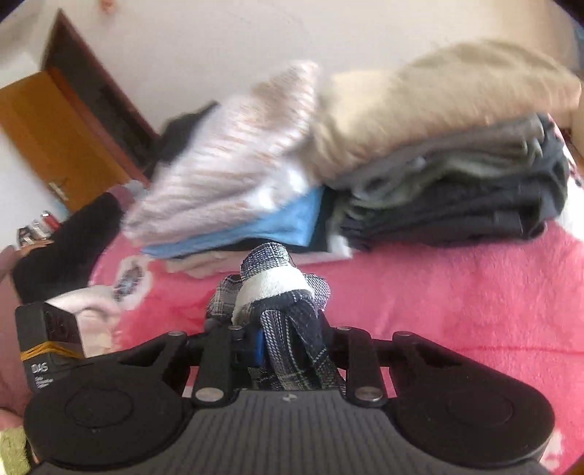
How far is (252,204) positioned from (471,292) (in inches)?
7.43

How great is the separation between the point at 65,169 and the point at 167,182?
2.272 metres

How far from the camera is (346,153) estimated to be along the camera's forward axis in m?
0.188

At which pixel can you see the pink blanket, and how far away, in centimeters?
(456, 292), 18.4 centimeters

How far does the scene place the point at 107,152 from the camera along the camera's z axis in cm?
185.0

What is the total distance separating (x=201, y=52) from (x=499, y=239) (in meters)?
1.444

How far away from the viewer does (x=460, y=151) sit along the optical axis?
159 millimetres

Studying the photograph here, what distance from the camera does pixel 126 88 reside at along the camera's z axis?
1.349 m

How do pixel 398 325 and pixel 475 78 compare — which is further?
pixel 398 325

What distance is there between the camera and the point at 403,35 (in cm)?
72.0

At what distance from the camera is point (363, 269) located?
252mm

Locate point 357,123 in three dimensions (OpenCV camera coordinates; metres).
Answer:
(0.047, -0.092, 0.177)

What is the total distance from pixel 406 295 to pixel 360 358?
0.511ft

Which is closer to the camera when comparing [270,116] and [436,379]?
[436,379]

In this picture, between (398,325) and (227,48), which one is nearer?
(398,325)

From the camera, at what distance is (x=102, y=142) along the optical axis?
1793 mm

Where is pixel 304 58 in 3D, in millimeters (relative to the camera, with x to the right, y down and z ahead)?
(53, -822, 952)

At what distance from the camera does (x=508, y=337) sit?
0.451 feet
